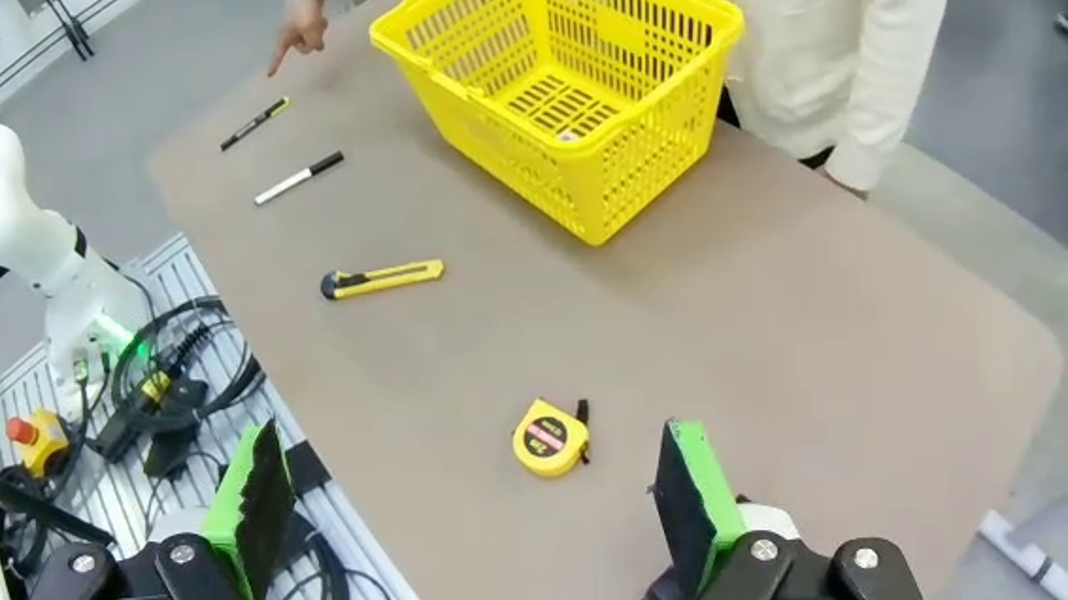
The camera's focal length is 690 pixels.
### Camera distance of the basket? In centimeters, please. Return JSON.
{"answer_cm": 90.1}

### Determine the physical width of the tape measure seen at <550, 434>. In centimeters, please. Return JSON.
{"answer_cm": 6.4}

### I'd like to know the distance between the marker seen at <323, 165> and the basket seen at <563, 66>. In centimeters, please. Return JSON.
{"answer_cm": 35.0}

